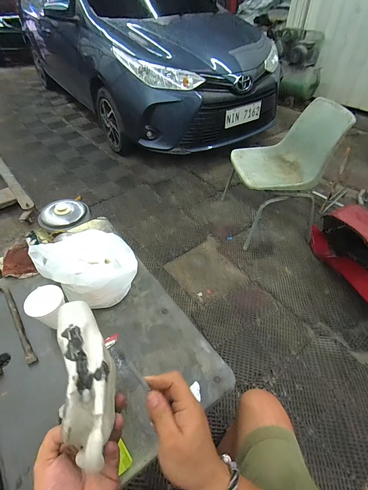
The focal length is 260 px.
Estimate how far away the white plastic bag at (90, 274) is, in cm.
65.6
